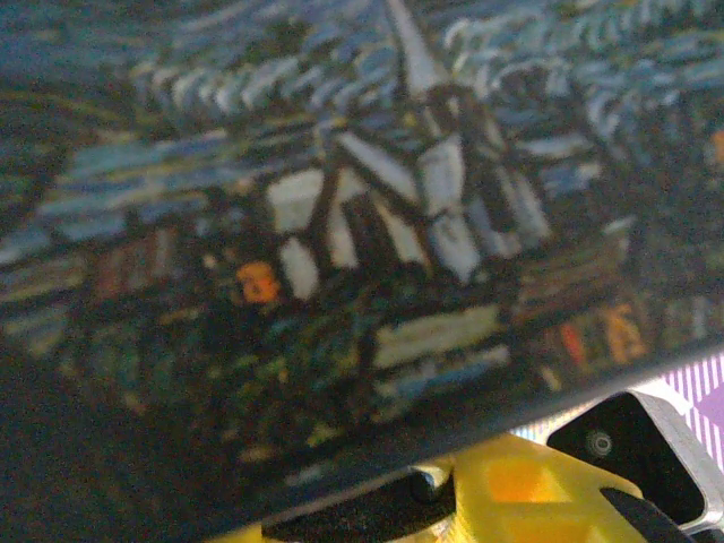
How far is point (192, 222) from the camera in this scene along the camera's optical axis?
0.045 metres

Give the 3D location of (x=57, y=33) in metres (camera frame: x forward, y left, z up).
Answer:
(0.042, 0.028, 0.023)

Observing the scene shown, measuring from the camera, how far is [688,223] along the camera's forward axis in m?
0.056

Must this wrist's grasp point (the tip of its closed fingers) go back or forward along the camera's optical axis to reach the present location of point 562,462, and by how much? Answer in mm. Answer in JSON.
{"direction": "back", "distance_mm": 25}

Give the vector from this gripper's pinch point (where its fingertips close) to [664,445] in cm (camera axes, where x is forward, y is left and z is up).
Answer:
(4.2, -9.4, -1.8)

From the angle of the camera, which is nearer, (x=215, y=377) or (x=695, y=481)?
(x=215, y=377)

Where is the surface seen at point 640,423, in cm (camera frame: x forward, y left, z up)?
(14.0, -9.1, -4.8)

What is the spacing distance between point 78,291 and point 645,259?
6.6cm

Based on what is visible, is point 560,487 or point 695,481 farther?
point 695,481

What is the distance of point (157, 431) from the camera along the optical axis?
0.155 ft

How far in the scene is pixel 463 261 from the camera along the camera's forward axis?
51mm

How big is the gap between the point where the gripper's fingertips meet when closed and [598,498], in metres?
0.046

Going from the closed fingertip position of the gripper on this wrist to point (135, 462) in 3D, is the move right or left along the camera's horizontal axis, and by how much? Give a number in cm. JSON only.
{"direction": "left", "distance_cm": 2.4}

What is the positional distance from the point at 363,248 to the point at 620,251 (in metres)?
0.033

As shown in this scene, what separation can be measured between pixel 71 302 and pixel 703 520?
0.165m

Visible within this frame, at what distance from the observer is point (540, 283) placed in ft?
0.176

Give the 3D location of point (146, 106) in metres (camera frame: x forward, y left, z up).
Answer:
(0.044, 0.021, 0.016)

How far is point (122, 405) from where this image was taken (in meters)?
0.046

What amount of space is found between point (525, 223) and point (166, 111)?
1.62 inches

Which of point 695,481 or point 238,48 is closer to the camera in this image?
point 238,48

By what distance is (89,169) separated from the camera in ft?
0.142

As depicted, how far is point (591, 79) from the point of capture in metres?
0.052

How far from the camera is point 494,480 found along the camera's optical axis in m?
0.064

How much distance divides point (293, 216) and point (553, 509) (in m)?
0.051
